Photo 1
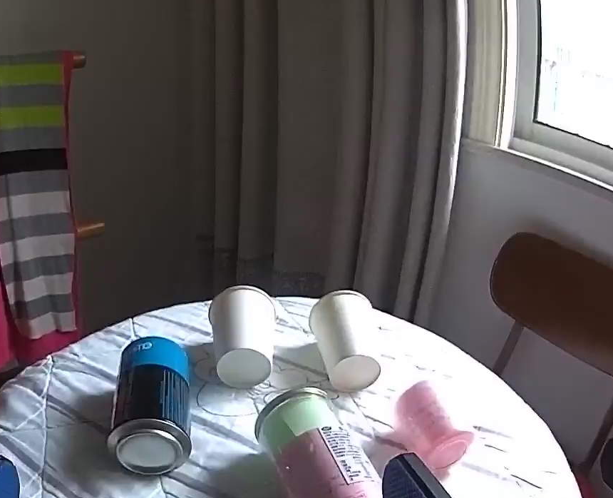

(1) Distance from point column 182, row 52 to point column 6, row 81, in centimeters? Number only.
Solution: 71.3
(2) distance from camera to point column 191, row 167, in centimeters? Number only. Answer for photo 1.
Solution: 149.5
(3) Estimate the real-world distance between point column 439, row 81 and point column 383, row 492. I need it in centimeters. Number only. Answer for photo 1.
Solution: 84.3
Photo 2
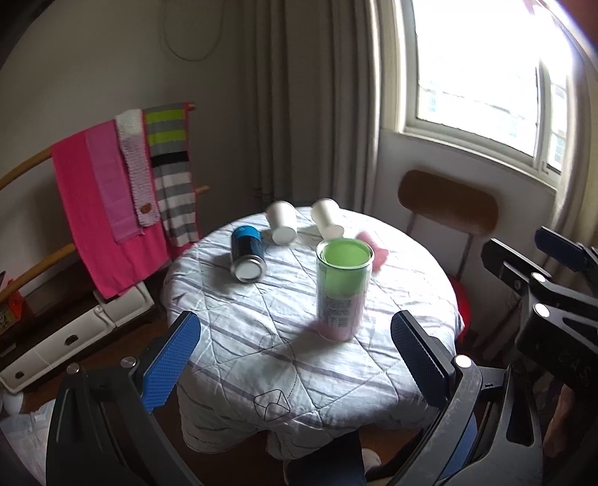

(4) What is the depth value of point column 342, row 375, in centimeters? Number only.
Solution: 24.7
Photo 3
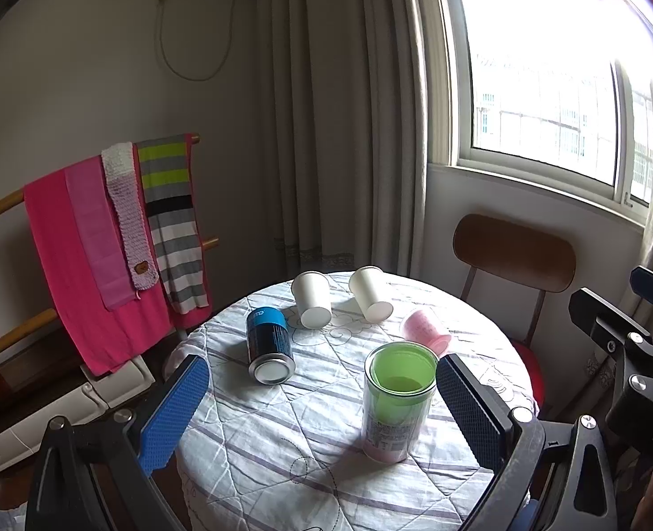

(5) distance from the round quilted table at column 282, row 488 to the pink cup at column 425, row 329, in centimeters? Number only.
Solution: 27.8
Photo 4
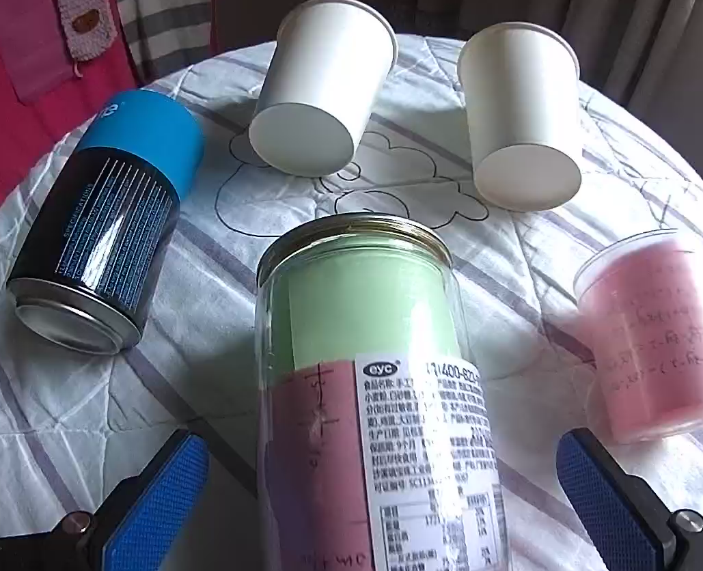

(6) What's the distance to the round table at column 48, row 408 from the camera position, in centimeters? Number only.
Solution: 14.5
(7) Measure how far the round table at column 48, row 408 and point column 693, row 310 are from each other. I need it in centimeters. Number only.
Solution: 25.7
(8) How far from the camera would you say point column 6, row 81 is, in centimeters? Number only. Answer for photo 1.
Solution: 76.7
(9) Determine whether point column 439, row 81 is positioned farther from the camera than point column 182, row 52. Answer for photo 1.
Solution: no
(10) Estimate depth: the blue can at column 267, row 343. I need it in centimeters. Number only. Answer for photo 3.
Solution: 34.3
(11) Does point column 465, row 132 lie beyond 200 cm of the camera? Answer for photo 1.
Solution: no
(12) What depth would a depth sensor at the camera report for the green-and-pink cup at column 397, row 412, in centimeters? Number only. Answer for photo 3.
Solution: 19.5
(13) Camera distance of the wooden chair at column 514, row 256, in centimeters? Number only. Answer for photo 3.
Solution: 71.2
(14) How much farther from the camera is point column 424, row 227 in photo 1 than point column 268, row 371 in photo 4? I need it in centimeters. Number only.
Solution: 80.6
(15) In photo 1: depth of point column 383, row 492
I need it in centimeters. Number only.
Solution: 10.6
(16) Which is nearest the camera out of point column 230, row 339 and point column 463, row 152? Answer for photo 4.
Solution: point column 230, row 339
